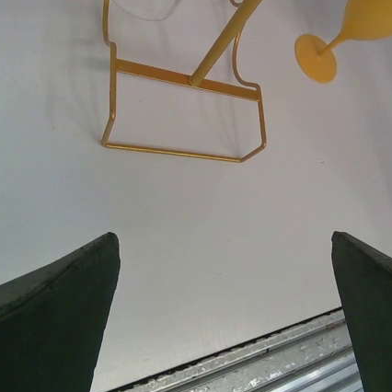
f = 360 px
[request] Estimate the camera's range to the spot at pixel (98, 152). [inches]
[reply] About 13.2 inches.
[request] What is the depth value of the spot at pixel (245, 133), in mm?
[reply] About 407 millimeters.
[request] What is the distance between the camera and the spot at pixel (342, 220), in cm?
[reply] About 43.7 centimeters.
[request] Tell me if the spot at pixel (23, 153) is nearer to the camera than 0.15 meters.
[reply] No.
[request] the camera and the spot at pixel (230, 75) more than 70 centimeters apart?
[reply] No.
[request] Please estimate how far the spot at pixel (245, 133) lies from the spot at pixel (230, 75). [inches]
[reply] About 2.8 inches.
